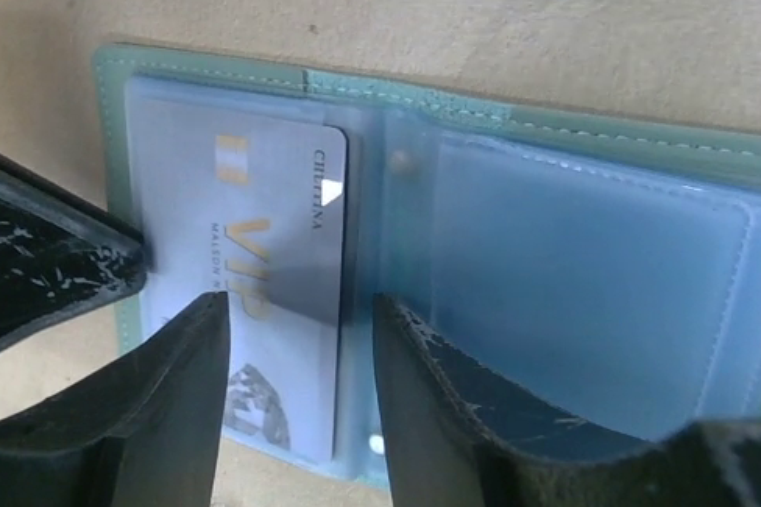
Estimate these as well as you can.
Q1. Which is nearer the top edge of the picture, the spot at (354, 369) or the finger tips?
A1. The finger tips are closer to the top edge than the spot at (354, 369).

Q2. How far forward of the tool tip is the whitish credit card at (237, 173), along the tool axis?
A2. 2.5 cm more.

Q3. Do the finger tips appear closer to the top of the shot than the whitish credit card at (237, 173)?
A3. No.

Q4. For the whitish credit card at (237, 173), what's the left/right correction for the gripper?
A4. 1.4 cm left, approximately.

